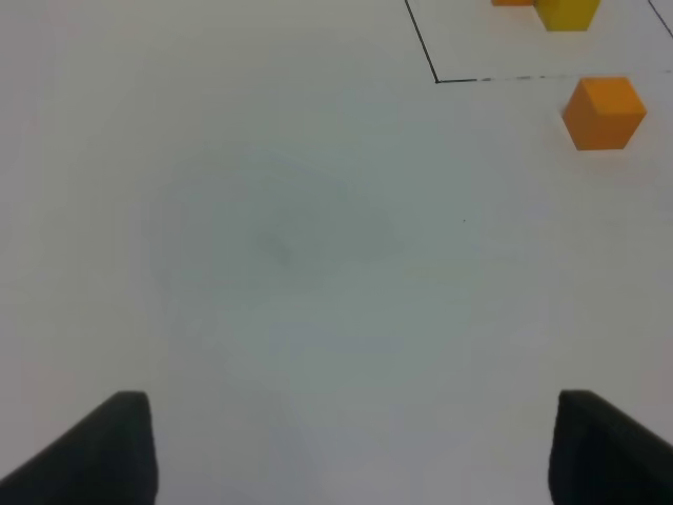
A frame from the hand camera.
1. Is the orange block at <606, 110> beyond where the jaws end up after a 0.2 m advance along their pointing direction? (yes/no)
Yes
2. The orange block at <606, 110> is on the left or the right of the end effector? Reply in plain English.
The side of the gripper that the orange block at <606, 110> is on is the right.
